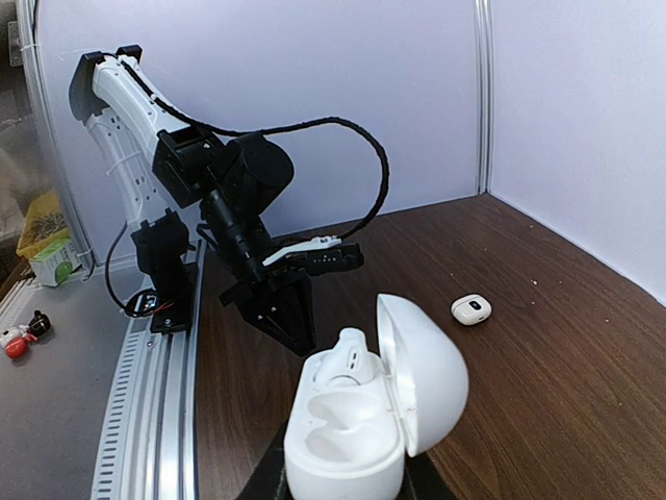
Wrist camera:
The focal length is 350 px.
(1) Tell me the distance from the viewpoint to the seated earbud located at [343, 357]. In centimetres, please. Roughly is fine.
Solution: That's 9cm.
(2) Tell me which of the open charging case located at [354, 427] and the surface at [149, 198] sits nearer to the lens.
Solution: The open charging case located at [354, 427] is closer.
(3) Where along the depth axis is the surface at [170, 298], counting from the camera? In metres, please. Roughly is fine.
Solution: 0.54m or so.
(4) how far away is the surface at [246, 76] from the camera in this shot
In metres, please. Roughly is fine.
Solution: The depth is 0.63m.
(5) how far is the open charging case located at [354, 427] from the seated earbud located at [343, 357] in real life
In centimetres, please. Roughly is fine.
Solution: ~2cm
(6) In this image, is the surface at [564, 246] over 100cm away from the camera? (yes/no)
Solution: No.
